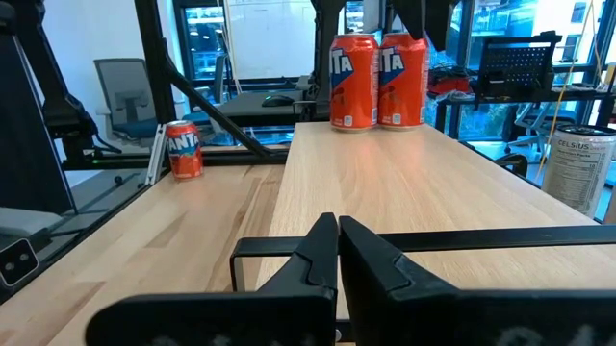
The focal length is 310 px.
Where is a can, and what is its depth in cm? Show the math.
Pixel: (353, 52)
Edges: (353, 34), (353, 131)
Span in pixels = 131 − 34 = 97 px
True span ≈ 12.3 cm
Depth = focal length × true span ÷ span in pixels = 310 × 12.3 ÷ 97 = 39.3 cm
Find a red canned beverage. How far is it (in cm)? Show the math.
Pixel: (183, 143)
Edges: (180, 120), (188, 178)
Span in pixels = √((188 − 180)² + (178 − 120)²) = 59 px
True span ≈ 12.9 cm
Depth = focal length × true span ÷ span in pixels = 310 × 12.9 ÷ 59 = 67.8 cm
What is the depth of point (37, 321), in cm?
31.6
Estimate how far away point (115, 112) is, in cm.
246.1
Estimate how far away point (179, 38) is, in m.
3.386
